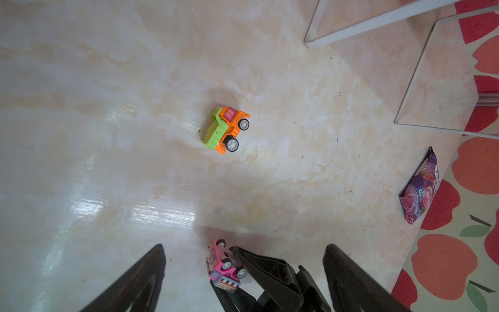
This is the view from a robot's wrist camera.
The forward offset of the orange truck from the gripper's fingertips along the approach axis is 10.5 centimeters.
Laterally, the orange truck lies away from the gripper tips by 1.4 centimeters left.
